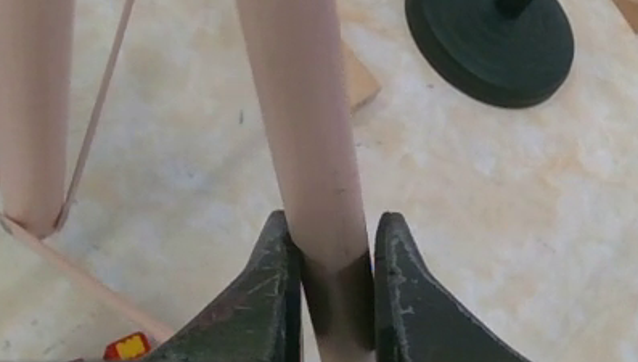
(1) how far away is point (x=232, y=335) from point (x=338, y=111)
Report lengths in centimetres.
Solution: 3.5 centimetres
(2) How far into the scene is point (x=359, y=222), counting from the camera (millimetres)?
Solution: 117 millimetres
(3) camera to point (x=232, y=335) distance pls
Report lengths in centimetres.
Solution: 8.5 centimetres
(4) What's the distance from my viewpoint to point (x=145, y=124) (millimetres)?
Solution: 315 millimetres
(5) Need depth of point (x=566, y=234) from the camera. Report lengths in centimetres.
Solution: 36.9 centimetres
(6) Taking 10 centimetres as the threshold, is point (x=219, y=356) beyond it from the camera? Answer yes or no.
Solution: no
